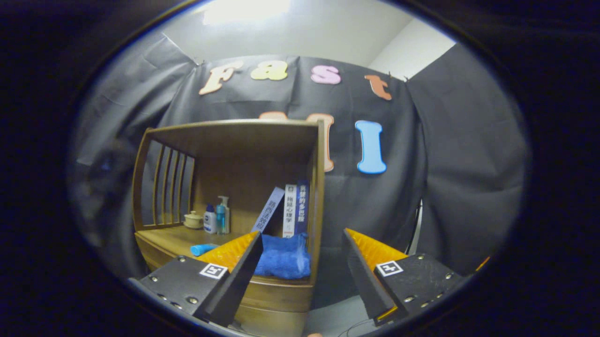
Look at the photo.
Camera distance of the top board at x=234, y=125? Use inches. Write numbers in words.
Answer: Thirteen inches.
How do the surface at x=248, y=171 and the surface at x=276, y=197 compare, which is closer to the camera?
Answer: The surface at x=276, y=197.
Going by depth from the camera, is the surface at x=356, y=138 the nearer one relative to the surface at x=211, y=208?
Answer: No.
Figure out whether the surface at x=204, y=209 or the surface at x=414, y=211 is nearer the camera.
Answer: The surface at x=204, y=209.
Can you tell how far the surface at x=338, y=134 is from the camera? Use inches. Write numbers in words.
Answer: Twenty-eight inches.
